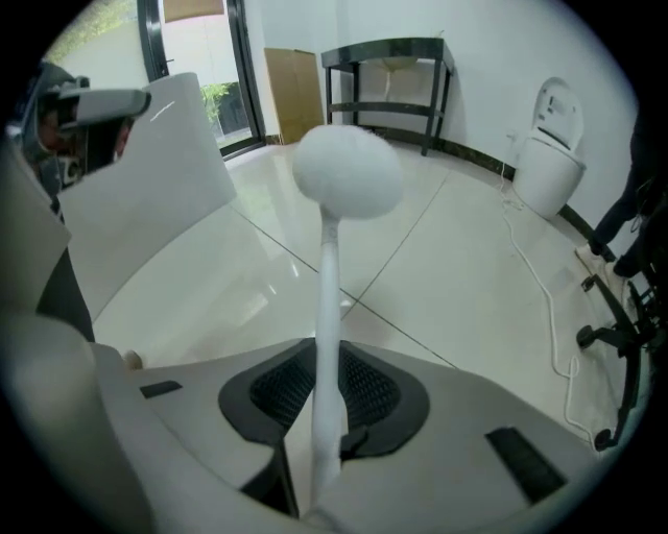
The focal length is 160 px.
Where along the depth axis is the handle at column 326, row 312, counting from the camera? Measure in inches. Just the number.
4.5
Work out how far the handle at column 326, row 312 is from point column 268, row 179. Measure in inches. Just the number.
32.3
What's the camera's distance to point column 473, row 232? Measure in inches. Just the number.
15.8
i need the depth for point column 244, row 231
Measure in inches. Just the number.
17.7
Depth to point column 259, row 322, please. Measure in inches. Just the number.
10.6
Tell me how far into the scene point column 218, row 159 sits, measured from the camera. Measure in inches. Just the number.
19.8
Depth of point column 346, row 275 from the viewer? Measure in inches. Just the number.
12.9
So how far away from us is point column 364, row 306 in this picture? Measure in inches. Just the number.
11.3
